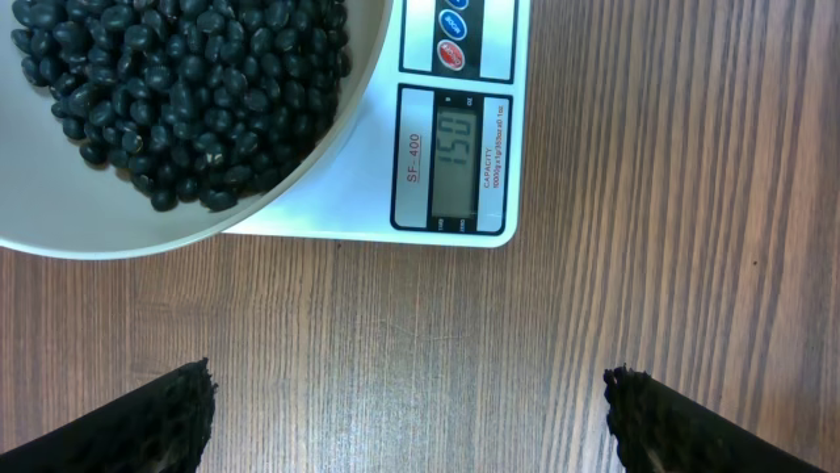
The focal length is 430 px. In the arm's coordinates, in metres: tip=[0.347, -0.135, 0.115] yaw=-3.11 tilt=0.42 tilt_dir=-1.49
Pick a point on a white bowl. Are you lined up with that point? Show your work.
White bowl: at (76, 216)
Spot straight below the gripper: (423, 295)
Error right in the image ≈ -0.118 m
Error up in the image ≈ 0.038 m
Image right, in the arm's axes = (cos(yaw), sin(yaw)) = (cos(-3.11), sin(-3.11)) = (-1.000, -0.032)
Image up, in the arm's axes = (-sin(yaw), cos(yaw)) = (0.032, -1.000)
Move = error right × image right + error up × image up = -0.118 × (-1.000, -0.032) + 0.038 × (0.032, -1.000) = (0.119, -0.034) m
New position = tip + move = (0.347, -0.135) + (0.119, -0.034) = (0.466, -0.169) m
Length of the move = √(0.119² + (-0.034)²) = 0.124 m
Lined up (within 0.02 m)? 0.124 ≥ 0.02, so no
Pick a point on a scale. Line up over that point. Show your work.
Scale: at (418, 183)
Spot straight below the gripper: (423, 295)
Error right in the image ≈ -0.002 m
Error up in the image ≈ 0.055 m
Image right, in the arm's axes = (cos(yaw), sin(yaw)) = (cos(-3.11), sin(-3.11)) = (-1.000, -0.032)
Image up, in the arm's axes = (-sin(yaw), cos(yaw)) = (0.032, -1.000)
Move = error right × image right + error up × image up = -0.002 × (-1.000, -0.032) + 0.055 × (0.032, -1.000) = (0.004, -0.055) m
New position = tip + move = (0.347, -0.135) + (0.004, -0.055) = (0.351, -0.190) m
Length of the move = √(0.004² + (-0.055)²) = 0.055 m
Lined up before the move (within 0.02 m)? 0.055 ≥ 0.02, so no
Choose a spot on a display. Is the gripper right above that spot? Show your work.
Display: at (453, 195)
Spot straight below the gripper: (423, 295)
Error right in the image ≈ 0.014 m
Error up in the image ≈ 0.051 m
Image right, in the arm's axes = (cos(yaw), sin(yaw)) = (cos(-3.11), sin(-3.11)) = (-1.000, -0.032)
Image up, in the arm's axes = (-sin(yaw), cos(yaw)) = (0.032, -1.000)
Move = error right × image right + error up × image up = 0.014 × (-1.000, -0.032) + 0.051 × (0.032, -1.000) = (-0.012, -0.051) m
New position = tip + move = (0.347, -0.135) + (-0.012, -0.051) = (0.335, -0.186) m
Length of the move = √((-0.012)² + (-0.051)²) = 0.052 m
Lined up (within 0.02 m)? 0.052 ≥ 0.02, so no
